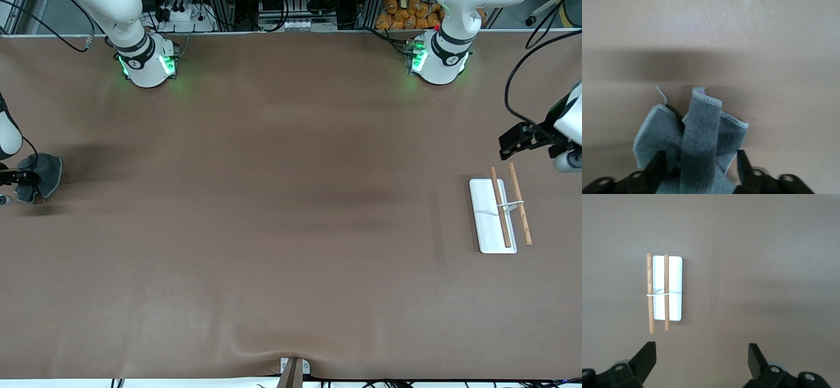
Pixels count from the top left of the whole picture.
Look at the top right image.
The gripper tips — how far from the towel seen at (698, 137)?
1.4 in
